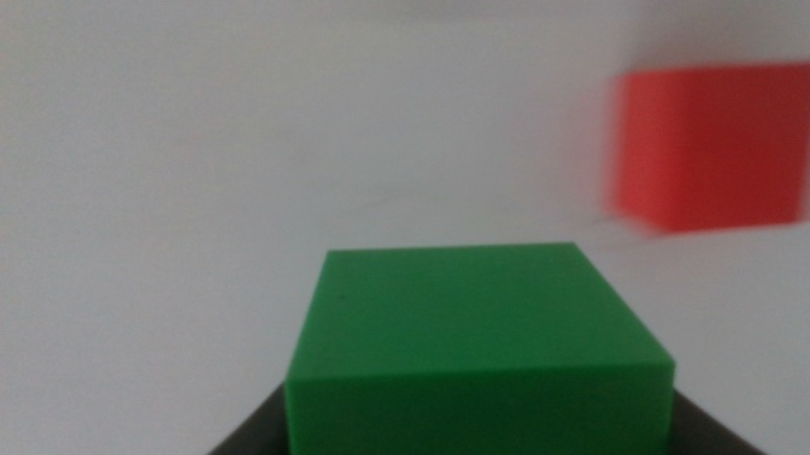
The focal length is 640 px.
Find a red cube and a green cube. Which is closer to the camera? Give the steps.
Red cube: pixel (717, 123), depth ≈ 18.8 cm
Green cube: pixel (478, 380), depth ≈ 8.2 cm
Compare the depths: 8.2 < 18.8
Closer: green cube
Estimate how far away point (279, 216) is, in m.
0.228
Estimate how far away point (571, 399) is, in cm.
8.5
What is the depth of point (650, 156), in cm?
20.8
